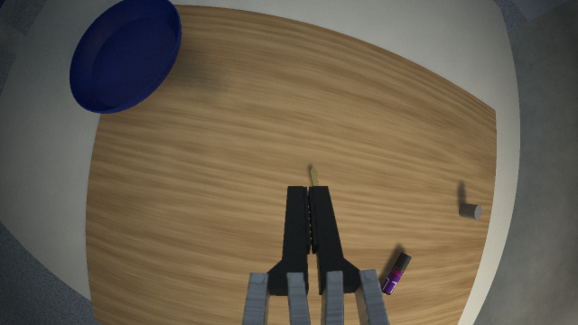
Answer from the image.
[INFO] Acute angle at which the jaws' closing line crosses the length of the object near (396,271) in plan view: 61°
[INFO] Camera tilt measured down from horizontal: 81°
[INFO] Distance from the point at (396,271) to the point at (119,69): 37.0 centimetres
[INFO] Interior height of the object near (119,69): 2.8 centimetres
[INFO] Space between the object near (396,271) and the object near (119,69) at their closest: 29.8 centimetres
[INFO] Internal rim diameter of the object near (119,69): 13.3 centimetres
